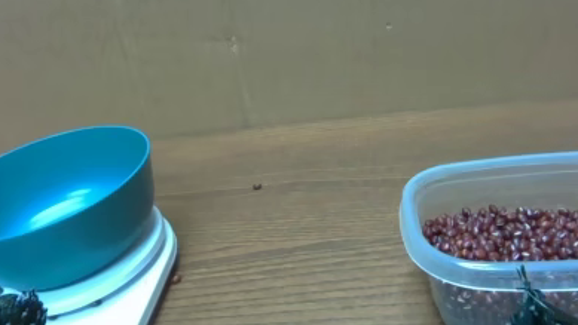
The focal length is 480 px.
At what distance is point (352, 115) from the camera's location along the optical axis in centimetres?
62.3

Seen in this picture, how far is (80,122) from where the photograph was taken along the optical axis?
683 mm

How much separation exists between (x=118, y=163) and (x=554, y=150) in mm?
418

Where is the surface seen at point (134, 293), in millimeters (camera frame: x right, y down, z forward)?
(-114, 96, 355)

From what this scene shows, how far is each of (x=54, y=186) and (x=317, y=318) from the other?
0.274 meters

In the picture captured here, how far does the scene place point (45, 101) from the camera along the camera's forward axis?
0.675 metres

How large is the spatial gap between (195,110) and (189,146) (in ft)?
0.170

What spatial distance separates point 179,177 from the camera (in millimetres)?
556

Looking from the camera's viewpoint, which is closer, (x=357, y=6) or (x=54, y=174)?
(x=54, y=174)

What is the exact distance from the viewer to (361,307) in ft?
1.107

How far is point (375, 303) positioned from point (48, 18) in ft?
1.797

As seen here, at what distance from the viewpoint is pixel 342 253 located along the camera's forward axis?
0.393m

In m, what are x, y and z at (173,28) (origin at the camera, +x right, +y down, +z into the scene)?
(-0.147, -0.170, 0.602)

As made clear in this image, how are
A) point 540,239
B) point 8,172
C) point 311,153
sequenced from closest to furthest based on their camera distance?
1. point 540,239
2. point 8,172
3. point 311,153

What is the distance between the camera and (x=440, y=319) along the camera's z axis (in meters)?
0.317

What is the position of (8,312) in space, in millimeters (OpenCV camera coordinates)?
(-49, 26, 84)

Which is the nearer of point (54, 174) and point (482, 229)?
point (482, 229)

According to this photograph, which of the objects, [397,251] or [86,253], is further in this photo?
[397,251]

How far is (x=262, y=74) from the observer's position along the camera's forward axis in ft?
2.017

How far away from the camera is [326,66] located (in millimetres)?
599

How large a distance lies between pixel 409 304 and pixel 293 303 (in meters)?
0.081

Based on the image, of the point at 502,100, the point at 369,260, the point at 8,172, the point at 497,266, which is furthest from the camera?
the point at 502,100

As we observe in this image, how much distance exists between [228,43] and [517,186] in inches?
15.40
